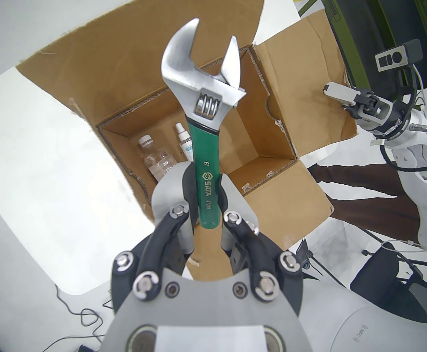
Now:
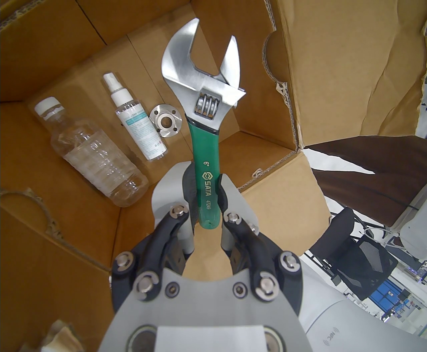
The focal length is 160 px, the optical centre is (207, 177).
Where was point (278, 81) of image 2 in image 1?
[275, 119]
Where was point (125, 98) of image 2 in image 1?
[186, 136]
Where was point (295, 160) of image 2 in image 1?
[295, 165]
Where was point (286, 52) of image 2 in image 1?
[276, 105]
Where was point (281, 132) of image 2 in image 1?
[283, 149]
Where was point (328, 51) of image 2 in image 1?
[299, 101]
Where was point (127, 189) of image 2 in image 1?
hidden
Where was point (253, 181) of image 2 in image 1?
[266, 179]
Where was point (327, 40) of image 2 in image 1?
[297, 96]
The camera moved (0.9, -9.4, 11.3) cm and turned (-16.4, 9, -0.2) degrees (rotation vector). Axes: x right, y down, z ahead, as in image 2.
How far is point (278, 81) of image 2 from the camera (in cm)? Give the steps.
In image 1: (275, 119)
Lens distortion: small
Without the rotation = (275, 119) rotated by (16.4, -9, 0.2) degrees = (255, 65)
Shift in x = 255 − 278 = -23 px
Pixels from centre = 255 − 207 = 48 px
Depth = (focal length × move right − pixels from centre × move ahead) / shift = (160 × 0.9 − 48 × 11.3) / (-23) = (144 − 542.4) / (-23) = -398.4 / (-23) = 17.3 cm
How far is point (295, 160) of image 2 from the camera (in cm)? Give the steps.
In image 1: (295, 165)
Lens distortion: small
Without the rotation = (295, 165) rotated by (16.4, -9, 0.2) degrees = (269, 119)
Shift in y = 119 − 160 = -41 px
Pixels from centre = 119 − 177 = -58 px
Depth = (focal length × move down − pixels from centre × move ahead) / shift = (160 × (-9.4) − (-58) × 11.3) / (-41) = (-1504 − (-655.4)) / (-41) = -848.6 / (-41) = 20.7 cm
